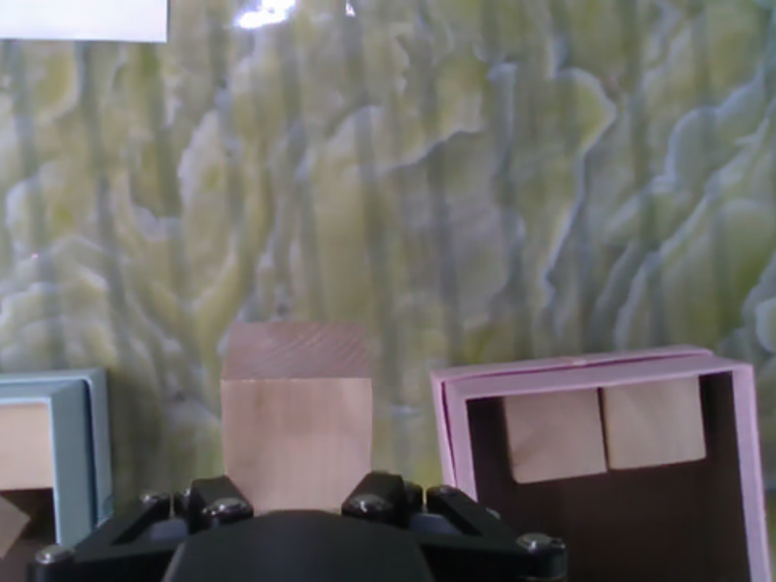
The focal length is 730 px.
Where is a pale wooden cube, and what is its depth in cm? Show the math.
Position in the image: (653, 409)
Opposite edges: (606, 429), (702, 418)
Span in pixels = sqrt((702 - 606)**2 + (429 - 418)**2) = 97 px
True span ~ 5.0 cm
Depth = focal length * true span / span in pixels = 730 * 5.0 / 97 = 37.6 cm
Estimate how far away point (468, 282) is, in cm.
43.7
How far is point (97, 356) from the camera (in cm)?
44.3
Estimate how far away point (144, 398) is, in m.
0.444
